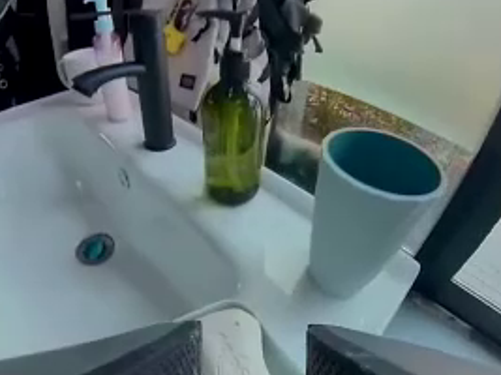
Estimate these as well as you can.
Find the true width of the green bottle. The physical width of the green bottle comes out to 5.8 centimeters.
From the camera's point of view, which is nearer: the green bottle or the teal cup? Depth-wise, of the green bottle and the teal cup, the nearer is the teal cup.
